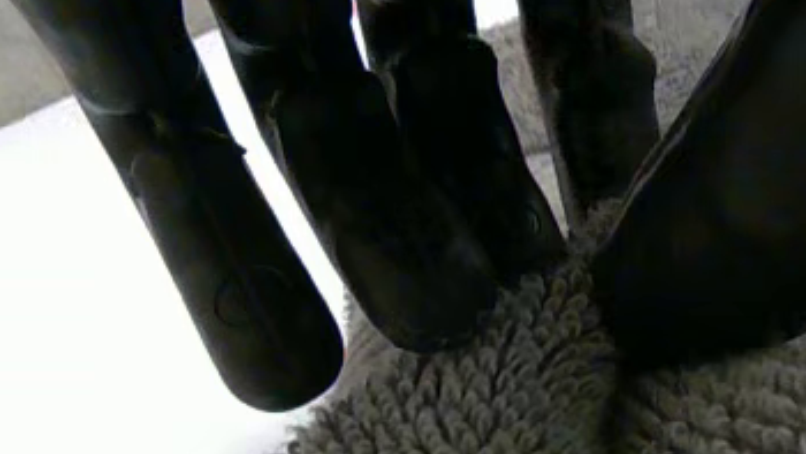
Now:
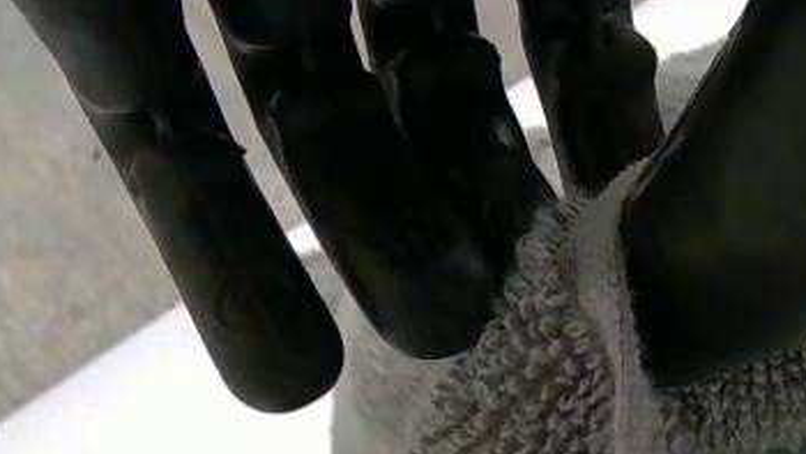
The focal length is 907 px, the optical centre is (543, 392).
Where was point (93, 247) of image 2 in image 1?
out of view
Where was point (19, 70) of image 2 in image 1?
out of view
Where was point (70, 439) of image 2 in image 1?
out of view
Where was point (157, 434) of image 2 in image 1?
out of view
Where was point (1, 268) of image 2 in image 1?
out of view
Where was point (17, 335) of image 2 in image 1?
out of view
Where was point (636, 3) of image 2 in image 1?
out of view
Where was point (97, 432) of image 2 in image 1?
out of view
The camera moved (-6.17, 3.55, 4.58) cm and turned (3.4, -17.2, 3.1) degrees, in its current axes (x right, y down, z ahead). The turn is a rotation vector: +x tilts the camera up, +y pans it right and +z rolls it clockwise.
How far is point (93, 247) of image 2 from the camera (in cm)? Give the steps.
In image 1: out of view, so can't triangulate
Depth by eye ≈ 55.2 cm
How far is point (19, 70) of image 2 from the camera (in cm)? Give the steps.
In image 1: out of view, so can't triangulate
Depth by eye ≈ 51.4 cm
